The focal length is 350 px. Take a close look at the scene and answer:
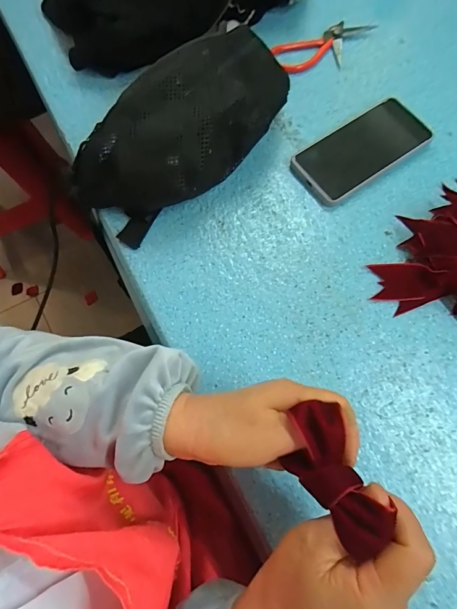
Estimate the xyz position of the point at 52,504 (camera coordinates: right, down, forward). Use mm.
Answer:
(-107, 121, 212)

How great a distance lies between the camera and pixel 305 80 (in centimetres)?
45.0

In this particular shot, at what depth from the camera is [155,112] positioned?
0.331 metres

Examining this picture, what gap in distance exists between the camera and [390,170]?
41.1 cm

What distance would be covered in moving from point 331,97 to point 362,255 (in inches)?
8.62

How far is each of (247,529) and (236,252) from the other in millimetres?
287

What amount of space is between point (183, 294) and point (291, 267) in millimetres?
117

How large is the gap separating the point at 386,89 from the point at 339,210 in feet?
0.631

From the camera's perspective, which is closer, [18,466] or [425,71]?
[18,466]

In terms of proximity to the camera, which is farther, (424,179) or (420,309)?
(424,179)

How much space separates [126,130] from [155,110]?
1.32 inches

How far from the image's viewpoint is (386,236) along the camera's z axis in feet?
1.261

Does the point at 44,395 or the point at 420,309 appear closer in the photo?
the point at 44,395

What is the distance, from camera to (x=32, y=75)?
44.5 cm

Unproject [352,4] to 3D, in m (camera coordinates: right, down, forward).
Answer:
(0.174, -0.419, 0.490)

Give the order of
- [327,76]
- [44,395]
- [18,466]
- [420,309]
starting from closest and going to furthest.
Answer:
[18,466] < [44,395] < [420,309] < [327,76]

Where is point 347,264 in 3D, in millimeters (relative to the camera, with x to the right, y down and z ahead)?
(127, -42, 373)

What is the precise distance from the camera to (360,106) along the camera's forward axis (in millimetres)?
440

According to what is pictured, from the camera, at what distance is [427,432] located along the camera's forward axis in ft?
1.054

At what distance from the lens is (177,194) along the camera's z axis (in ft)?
1.148

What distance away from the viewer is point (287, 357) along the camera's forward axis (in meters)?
0.342

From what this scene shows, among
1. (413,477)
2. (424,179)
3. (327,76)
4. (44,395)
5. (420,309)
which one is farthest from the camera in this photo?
(327,76)

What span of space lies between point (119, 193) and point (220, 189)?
0.371 feet
